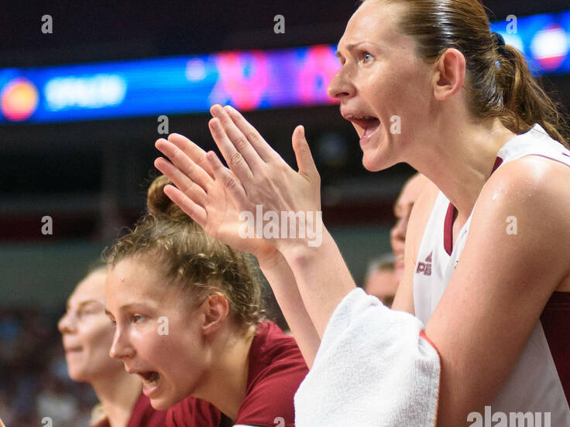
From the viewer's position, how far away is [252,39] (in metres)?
10.7

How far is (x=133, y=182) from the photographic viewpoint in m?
11.7

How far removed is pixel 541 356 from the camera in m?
1.26

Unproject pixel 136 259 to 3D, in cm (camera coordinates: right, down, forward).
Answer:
(-29, 9, 187)

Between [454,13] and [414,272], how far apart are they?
430mm

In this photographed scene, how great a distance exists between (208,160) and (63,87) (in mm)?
9808

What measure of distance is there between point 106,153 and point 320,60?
3.20m

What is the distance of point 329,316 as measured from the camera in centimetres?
128

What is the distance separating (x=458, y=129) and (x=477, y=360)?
390mm

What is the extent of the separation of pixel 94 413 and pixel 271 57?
7614 mm

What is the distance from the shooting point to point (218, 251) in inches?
76.2

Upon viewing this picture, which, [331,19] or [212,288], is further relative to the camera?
[331,19]

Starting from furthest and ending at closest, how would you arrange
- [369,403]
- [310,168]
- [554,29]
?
[554,29]
[310,168]
[369,403]

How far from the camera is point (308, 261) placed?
1.32 meters

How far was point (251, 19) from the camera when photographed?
1105 cm

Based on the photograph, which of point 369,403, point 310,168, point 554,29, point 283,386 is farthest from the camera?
point 554,29

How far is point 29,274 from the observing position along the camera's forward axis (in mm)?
12179

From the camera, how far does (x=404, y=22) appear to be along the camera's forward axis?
1428mm

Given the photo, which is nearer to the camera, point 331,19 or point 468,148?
point 468,148

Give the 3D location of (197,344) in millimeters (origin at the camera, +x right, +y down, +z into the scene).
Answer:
(-170, 254, 1832)

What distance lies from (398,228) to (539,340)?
1.20 m

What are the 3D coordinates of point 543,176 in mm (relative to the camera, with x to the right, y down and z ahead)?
(333, -47, 1235)

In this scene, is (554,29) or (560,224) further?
(554,29)
